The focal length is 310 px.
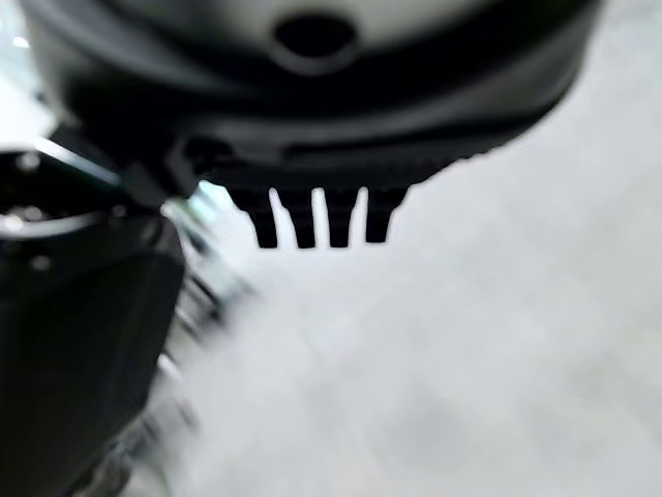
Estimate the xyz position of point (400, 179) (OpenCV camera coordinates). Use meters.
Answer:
(0.018, -0.020, 0.077)

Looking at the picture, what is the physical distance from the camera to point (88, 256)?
0.08 meters

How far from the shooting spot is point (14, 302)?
0.241 feet

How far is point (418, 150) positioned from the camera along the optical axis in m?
0.07

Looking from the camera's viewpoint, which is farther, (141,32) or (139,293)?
(139,293)

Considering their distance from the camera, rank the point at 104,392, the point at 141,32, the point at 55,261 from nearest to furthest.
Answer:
the point at 141,32, the point at 55,261, the point at 104,392

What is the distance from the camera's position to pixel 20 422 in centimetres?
8.3

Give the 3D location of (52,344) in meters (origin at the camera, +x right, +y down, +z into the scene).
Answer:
(-0.073, 0.022, 0.082)

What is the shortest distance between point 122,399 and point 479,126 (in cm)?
13.3

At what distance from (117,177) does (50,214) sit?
36 mm

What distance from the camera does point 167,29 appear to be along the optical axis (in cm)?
4.5

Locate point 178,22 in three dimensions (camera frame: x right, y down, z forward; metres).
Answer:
(-0.021, -0.034, 0.044)

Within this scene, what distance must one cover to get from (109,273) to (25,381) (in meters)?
0.03

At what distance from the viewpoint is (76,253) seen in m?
0.08

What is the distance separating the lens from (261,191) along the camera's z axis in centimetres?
8.1

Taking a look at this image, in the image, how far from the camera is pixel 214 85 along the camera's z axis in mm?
50

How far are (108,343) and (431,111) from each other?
0.11 metres

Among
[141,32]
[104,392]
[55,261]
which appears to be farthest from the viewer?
[104,392]

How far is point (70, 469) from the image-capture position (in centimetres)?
10.0

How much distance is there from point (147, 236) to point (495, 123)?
9.1 cm

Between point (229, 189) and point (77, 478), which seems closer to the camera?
point (229, 189)

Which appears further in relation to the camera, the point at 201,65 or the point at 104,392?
the point at 104,392
